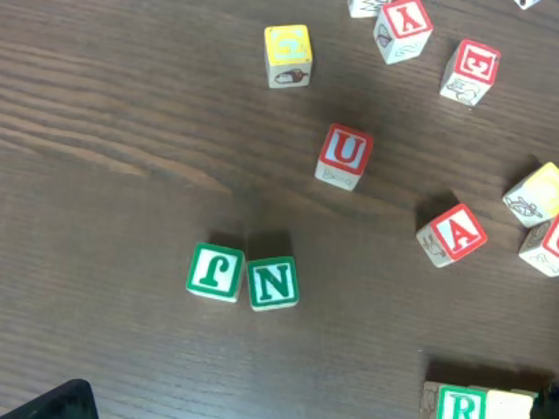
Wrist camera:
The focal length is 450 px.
Q: Loading items starting from the right side of the image, is the green-faced cube seen at (216, 263) loaded before or after the green-edged cube seen at (452, 404)? Return JSON.
A: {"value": "after"}
Q: In which direction, leftward or rightward from the camera, would a sideways sweep of the green-faced cube seen at (216, 263) bring it into contact with the green-edged cube seen at (452, 404)? Return JSON.
A: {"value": "rightward"}
